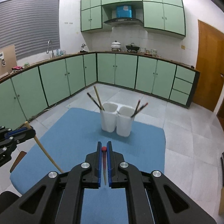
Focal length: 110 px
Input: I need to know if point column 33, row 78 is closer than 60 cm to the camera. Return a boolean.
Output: False
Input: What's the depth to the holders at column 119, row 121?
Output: 43.9 cm.
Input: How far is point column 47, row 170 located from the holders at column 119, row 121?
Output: 35.8 cm.
